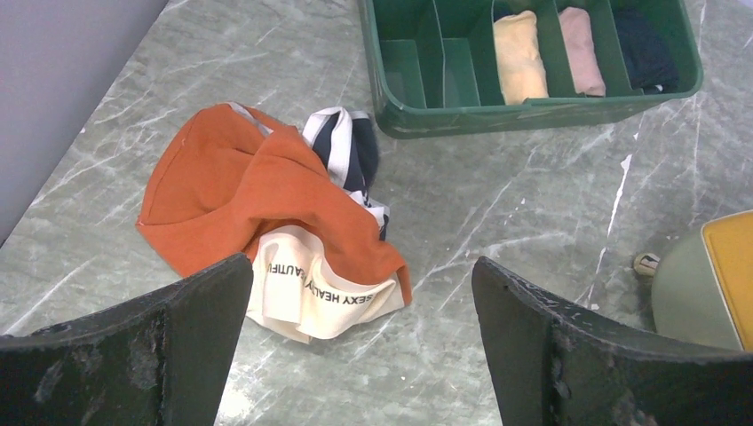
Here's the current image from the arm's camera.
(1) Would lining up on the navy cloth at x=652, y=68 mean heading right? Return a boolean.
Solution: true
(2) How far would my fingertips travel in a straight line to get to the orange cloth at x=239, y=184 (millimetres)?
Solution: 205mm
(3) Tell me how far into the scene the navy cloth at x=652, y=68 sits, measured from the camera. (in millimetres)
Solution: 366mm
